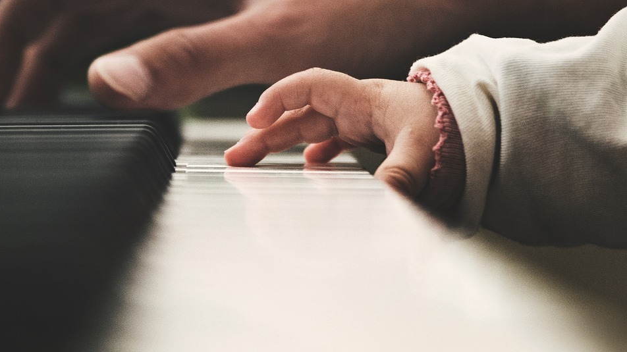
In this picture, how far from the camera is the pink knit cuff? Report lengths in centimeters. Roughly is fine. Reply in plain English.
It's roughly 45 cm from the lens.

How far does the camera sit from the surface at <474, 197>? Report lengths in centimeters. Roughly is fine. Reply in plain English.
Roughly 46 cm from the viewpoint.

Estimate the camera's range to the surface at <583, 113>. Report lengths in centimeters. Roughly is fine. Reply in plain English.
About 45 cm.

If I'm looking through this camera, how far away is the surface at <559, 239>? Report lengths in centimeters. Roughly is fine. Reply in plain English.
It's roughly 47 cm from the lens.

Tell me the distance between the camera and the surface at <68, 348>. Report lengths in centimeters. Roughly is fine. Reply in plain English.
It's about 27 cm away.

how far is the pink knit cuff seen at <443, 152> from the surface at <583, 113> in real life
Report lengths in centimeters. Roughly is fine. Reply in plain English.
Just about 6 cm.

